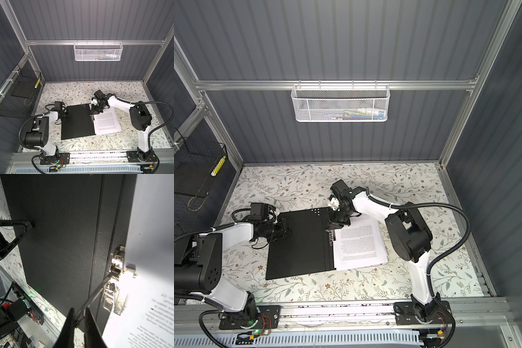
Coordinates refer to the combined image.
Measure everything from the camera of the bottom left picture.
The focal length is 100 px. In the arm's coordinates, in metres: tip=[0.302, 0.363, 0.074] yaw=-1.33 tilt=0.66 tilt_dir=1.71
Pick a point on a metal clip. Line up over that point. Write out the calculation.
Metal clip: at (115, 274)
Going straight down, the gripper lands at: (81, 311)
Error right in the image ~ 0.014 m
Error up in the image ~ 0.017 m
Image right, in the arm's axes = (cos(yaw), sin(yaw)) = (cos(-1.33), sin(-1.33)) = (0.238, -0.971)
Image up, in the arm's axes = (-sin(yaw), cos(yaw)) = (0.971, 0.238)
Move = error right * image right + error up * image up = 0.014 * (0.238, -0.971) + 0.017 * (0.971, 0.238) = (0.020, -0.010) m
Target = tip + move = (0.302, 0.363) + (0.020, -0.010) = (0.322, 0.353) m
Distance to move = sqrt(0.020**2 + (-0.010)**2) = 0.022 m
Lined up already (within 0.02 m)? 0.022 >= 0.02, so no
